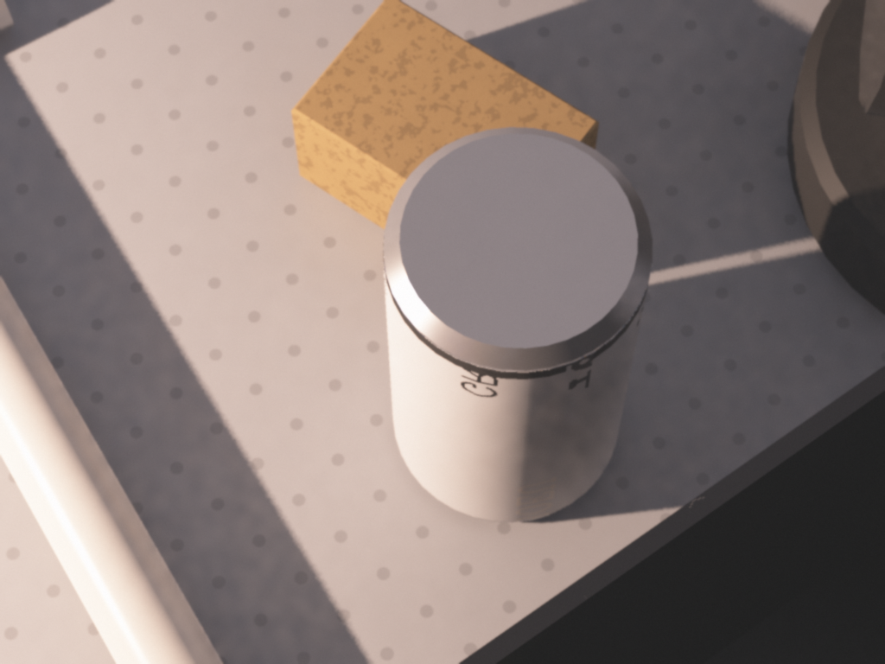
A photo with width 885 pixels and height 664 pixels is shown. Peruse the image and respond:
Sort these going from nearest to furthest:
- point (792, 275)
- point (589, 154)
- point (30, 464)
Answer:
point (589, 154)
point (30, 464)
point (792, 275)

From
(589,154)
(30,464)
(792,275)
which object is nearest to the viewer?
(589,154)

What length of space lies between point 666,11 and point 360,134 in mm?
124

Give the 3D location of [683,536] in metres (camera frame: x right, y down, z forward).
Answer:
(0.050, 0.042, 0.451)

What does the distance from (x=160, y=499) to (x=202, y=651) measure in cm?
5.8

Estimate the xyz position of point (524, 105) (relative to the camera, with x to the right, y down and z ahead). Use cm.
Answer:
(2.4, -6.6, 63.3)

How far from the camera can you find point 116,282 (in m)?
0.66

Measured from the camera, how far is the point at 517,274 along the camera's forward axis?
524 millimetres

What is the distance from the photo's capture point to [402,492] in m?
0.63

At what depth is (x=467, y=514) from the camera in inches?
24.53

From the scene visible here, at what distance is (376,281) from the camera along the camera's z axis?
2.157 feet

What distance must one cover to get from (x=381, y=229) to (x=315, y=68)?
0.199 ft

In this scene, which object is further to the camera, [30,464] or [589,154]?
[30,464]

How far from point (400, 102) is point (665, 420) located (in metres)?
0.12

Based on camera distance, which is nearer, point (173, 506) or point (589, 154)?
point (589, 154)

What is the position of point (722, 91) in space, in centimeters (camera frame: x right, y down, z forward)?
(8.8, -7.6, 68.3)

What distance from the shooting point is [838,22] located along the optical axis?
65.3 centimetres

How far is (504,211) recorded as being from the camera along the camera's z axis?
1.740 ft

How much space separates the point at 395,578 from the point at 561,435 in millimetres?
83

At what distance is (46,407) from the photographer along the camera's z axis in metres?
0.61

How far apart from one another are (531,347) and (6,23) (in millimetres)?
248

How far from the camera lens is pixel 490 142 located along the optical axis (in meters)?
0.54

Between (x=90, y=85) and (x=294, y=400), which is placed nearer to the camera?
(x=294, y=400)
